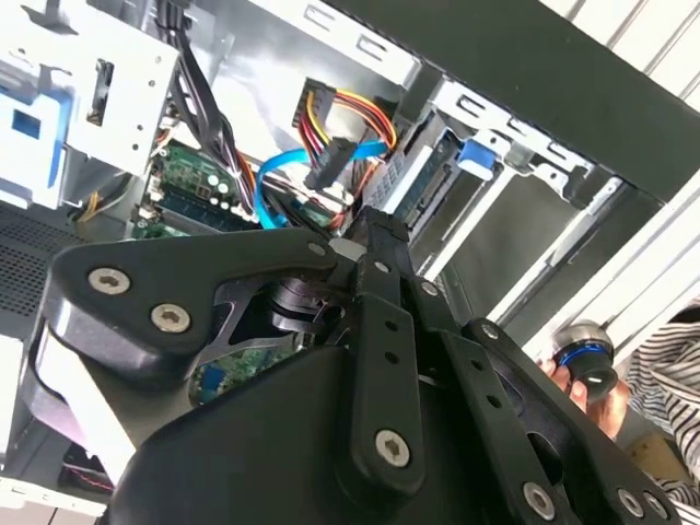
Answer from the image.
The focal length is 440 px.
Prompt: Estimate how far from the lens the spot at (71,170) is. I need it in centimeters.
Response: 20.7cm

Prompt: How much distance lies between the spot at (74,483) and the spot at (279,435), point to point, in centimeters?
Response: 37.0cm

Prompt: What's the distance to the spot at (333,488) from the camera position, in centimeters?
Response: 6.1cm

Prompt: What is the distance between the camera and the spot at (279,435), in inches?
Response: 2.5in

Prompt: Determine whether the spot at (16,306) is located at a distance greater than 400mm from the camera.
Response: No

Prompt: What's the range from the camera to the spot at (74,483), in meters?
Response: 0.335m

